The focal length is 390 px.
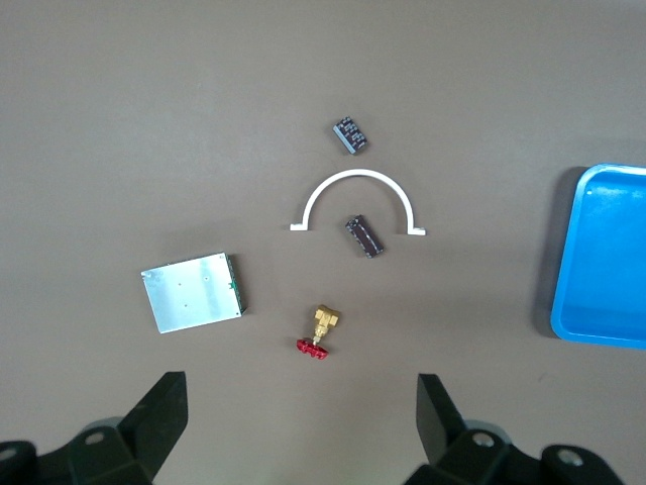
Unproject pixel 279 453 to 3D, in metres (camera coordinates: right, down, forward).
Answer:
(-0.079, 0.345, 0.651)

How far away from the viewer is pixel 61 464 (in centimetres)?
10.1

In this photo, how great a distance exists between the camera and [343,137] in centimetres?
55.3

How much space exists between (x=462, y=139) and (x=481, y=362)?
1.142 feet

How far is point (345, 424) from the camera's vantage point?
0.64 meters

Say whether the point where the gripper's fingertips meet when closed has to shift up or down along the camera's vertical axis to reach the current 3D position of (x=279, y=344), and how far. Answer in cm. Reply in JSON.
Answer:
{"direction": "down", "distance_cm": 9.3}

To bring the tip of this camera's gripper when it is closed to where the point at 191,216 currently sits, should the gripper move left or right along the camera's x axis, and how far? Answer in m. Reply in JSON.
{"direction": "left", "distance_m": 0.196}

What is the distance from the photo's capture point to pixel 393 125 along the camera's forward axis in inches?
22.51

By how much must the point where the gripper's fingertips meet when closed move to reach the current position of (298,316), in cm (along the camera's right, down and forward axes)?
(-3.4, 4.8, 45.3)

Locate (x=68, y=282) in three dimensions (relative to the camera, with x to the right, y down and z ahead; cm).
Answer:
(-41.0, 5.7, 61.6)

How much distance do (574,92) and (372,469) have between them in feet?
2.18

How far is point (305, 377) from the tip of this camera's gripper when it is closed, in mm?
491

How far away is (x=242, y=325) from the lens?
2.038ft

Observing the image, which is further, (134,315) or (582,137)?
(134,315)

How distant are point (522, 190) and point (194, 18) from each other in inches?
21.29

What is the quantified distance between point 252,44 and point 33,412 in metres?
0.69

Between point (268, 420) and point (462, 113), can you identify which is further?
point (268, 420)

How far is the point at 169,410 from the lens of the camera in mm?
135

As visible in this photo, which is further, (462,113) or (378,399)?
(378,399)

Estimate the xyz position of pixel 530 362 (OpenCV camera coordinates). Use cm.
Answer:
(32.6, 18.5, 62.1)

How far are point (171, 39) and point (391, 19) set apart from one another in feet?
1.04

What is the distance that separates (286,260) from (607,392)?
1.832ft

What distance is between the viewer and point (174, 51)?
0.56m

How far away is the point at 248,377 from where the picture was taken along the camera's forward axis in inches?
24.93

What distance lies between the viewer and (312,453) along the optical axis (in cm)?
65.0
